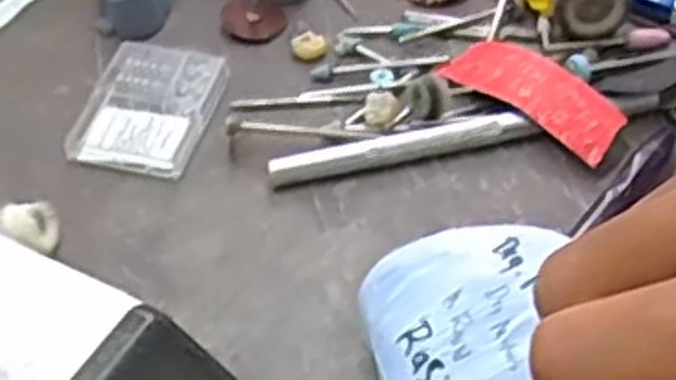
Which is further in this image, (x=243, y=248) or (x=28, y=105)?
(x=28, y=105)

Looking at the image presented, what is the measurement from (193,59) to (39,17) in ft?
0.204

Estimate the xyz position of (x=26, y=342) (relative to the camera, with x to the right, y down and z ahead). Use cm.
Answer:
(-5.4, 2.6, 18.9)

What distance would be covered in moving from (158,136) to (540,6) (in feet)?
0.418

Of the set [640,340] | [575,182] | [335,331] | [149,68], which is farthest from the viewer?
[149,68]

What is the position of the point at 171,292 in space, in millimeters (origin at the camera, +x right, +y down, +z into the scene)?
(-43, 27, 282)

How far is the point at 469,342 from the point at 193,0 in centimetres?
17.7

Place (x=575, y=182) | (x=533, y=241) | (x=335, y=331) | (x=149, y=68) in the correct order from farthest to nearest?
(x=149, y=68) > (x=575, y=182) > (x=335, y=331) > (x=533, y=241)

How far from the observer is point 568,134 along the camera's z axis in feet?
0.975

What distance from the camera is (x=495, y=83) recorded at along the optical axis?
0.311m

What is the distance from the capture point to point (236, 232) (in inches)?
11.49

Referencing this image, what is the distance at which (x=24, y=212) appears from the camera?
281 millimetres

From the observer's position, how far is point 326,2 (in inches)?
13.86

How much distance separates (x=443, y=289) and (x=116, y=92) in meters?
0.133

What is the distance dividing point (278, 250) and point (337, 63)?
0.073 meters

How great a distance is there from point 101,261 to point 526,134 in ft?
0.403

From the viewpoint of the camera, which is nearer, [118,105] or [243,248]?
[243,248]

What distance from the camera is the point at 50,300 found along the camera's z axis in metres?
0.196

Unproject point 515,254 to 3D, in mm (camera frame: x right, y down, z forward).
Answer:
(40, 14, 237)

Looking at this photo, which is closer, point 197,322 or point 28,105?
point 197,322

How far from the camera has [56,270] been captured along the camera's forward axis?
0.201m

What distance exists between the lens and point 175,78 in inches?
12.76

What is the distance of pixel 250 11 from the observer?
0.345 meters
